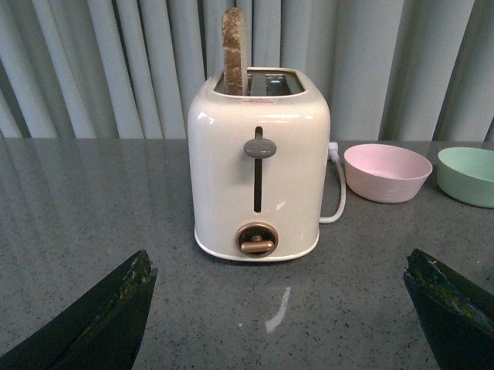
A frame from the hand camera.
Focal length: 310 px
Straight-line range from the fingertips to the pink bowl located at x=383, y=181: 33 cm.
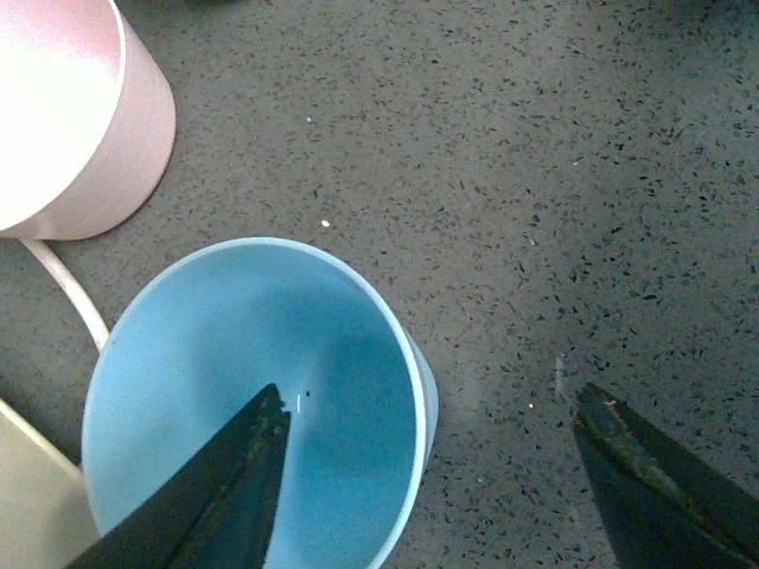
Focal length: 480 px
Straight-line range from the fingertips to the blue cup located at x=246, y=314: 6 cm.
